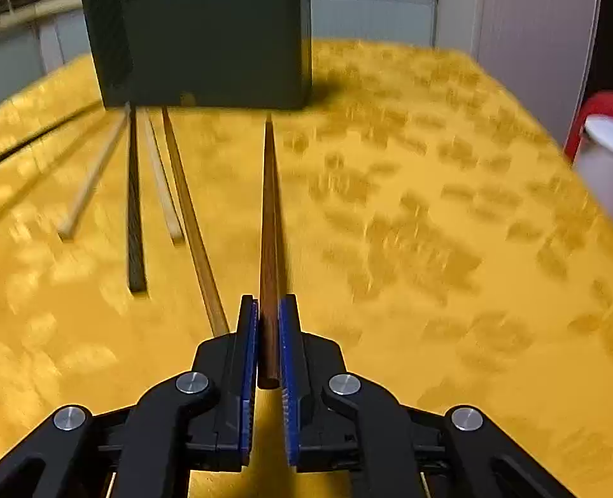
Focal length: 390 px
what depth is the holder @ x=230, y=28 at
about 276 millimetres
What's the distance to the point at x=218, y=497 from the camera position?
about 109 millimetres
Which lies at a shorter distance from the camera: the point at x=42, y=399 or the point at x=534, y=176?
the point at x=42, y=399
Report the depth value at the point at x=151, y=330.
about 157 millimetres
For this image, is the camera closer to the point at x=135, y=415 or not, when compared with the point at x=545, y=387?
yes
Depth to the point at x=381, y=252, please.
about 197 millimetres
